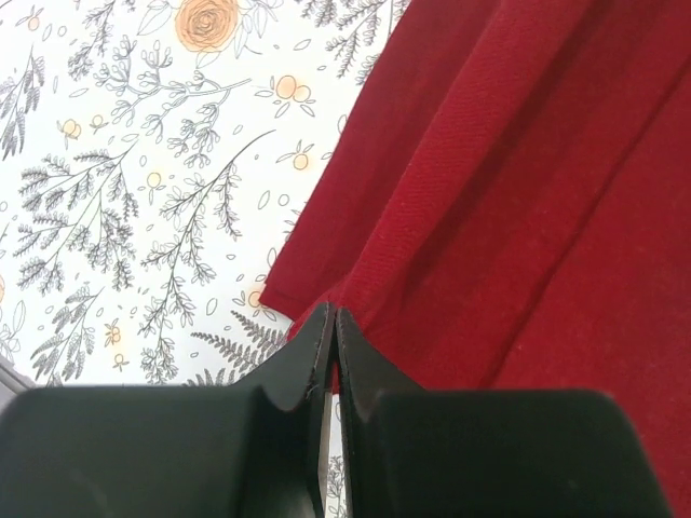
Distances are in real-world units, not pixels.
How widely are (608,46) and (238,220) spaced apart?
201mm

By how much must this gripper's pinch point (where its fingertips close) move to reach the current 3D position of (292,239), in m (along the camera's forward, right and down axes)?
(0.073, -0.022, -0.031)

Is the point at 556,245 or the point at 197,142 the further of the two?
the point at 197,142

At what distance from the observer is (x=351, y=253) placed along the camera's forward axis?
21.5cm

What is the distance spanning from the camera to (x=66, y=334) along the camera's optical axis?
0.848ft

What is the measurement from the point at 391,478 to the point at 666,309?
212mm

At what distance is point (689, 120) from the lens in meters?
0.189

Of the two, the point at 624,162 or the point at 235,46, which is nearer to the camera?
the point at 624,162

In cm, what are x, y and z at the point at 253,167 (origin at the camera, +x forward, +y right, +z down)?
(23.4, -4.6, -5.2)

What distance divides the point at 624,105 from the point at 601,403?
21.2 centimetres

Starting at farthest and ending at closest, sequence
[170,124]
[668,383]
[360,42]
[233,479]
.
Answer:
[170,124]
[360,42]
[668,383]
[233,479]

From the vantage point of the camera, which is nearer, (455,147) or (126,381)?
(455,147)

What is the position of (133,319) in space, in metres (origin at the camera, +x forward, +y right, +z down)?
(0.249, -0.120, 0.034)

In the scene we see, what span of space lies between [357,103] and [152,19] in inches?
5.44

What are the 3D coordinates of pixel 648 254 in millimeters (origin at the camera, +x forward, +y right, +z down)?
(188, 140, -4)

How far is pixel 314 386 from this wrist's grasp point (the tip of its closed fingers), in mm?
71

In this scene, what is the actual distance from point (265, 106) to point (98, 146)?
109 millimetres

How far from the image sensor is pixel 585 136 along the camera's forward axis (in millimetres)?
195

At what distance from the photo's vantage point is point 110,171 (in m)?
0.253

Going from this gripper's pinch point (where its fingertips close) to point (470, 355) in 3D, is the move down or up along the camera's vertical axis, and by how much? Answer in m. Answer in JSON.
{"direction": "down", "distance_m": 0.025}

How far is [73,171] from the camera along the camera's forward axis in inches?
10.18

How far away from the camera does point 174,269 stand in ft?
0.798

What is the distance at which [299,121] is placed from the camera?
22.8 cm

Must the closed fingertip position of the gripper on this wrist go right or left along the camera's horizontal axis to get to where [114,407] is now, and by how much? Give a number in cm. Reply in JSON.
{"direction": "left", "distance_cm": 1.6}

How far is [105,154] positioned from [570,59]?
0.258 meters

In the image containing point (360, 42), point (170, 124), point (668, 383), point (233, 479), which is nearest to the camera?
point (233, 479)

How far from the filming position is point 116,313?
0.251 m
